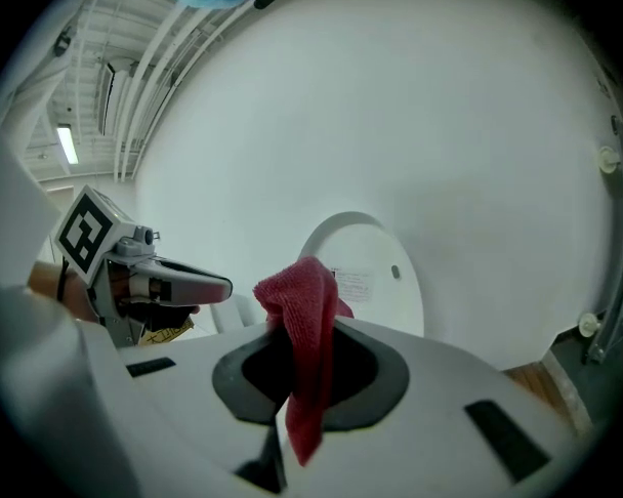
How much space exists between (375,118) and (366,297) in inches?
23.31

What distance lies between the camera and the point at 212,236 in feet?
3.017

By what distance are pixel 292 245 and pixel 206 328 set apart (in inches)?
29.01

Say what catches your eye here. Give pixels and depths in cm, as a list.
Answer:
- cloth (306,320): 7.6 cm
- lid (376,281): 45.1 cm

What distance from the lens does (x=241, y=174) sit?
0.699 metres

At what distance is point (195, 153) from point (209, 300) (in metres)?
1.311

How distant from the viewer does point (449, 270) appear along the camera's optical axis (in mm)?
402

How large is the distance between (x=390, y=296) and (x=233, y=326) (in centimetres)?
84.0

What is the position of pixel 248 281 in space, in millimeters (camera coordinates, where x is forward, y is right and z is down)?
(840, -358, 186)

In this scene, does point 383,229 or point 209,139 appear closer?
point 383,229

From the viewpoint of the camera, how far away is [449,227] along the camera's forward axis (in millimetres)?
381

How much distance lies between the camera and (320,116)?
1.533 feet

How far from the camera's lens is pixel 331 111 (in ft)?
1.459

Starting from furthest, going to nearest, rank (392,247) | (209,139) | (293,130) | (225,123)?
1. (209,139)
2. (225,123)
3. (293,130)
4. (392,247)

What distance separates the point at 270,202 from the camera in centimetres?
65.2

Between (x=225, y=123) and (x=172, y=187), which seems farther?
(x=172, y=187)

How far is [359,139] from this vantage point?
17.15 inches

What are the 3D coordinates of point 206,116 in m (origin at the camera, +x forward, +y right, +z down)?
(0.766, -0.769, -0.954)
